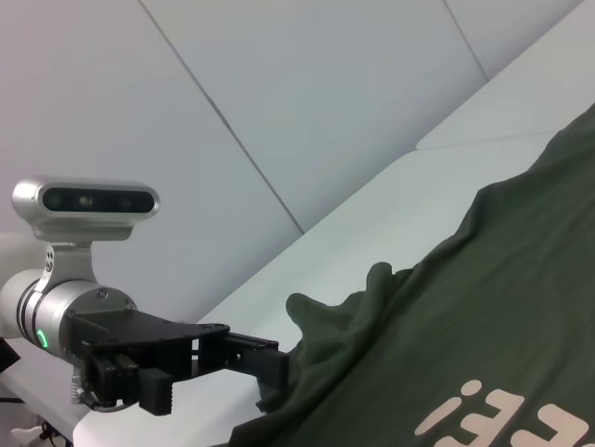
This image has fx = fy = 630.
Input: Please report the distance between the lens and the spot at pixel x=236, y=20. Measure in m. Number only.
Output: 0.884
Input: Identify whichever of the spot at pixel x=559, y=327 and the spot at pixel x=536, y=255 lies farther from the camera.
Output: spot at pixel x=536, y=255
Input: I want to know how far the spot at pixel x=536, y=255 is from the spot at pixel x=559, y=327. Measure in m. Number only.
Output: 0.097
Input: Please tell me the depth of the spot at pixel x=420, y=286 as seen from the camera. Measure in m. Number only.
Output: 0.521
